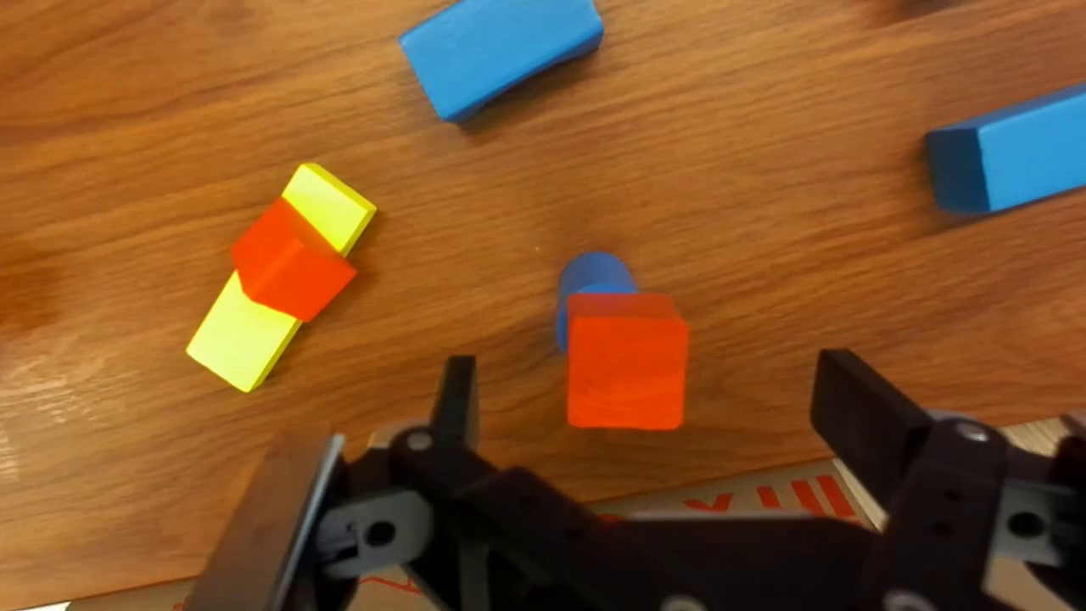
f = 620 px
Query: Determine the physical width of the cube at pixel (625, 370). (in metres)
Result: 0.027
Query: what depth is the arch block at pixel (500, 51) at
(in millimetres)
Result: 190
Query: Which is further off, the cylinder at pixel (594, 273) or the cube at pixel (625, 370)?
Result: cylinder
